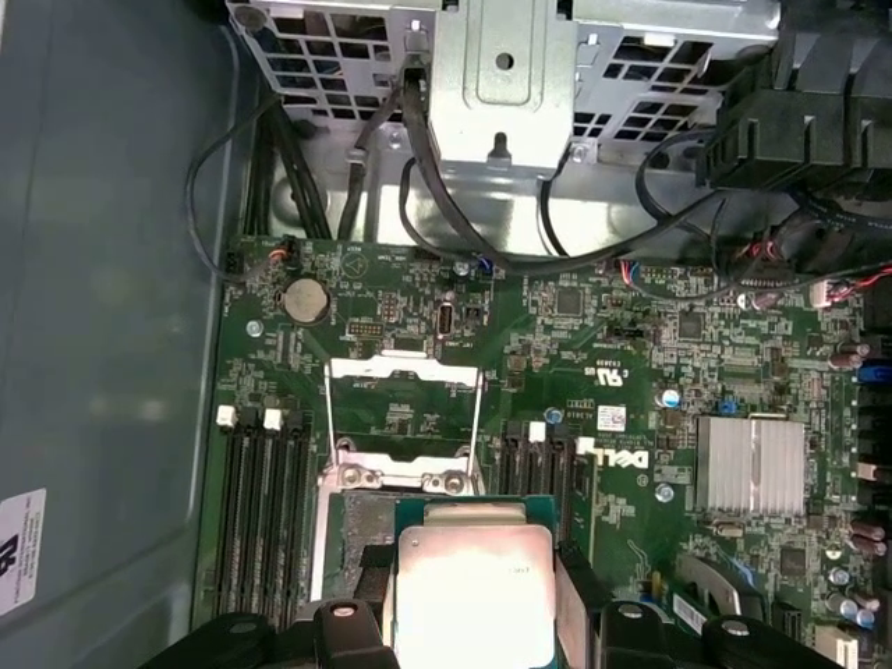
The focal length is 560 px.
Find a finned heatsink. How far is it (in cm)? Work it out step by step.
Pixel: (751, 464)
Edge pixels: (699, 465), (805, 467)
Size in pixels = √((805 - 699)² + (467 - 465)²) = 106 px
True size ≈ 4.7 cm
Distance from the camera = focal length · true size / size in pixels = 560 · 4.7 / 106 = 24.8 cm
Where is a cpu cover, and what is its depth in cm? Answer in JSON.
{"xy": [406, 407], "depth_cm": 25.6}
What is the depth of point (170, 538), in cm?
22.6
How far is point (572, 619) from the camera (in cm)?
12.6
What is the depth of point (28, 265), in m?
0.139
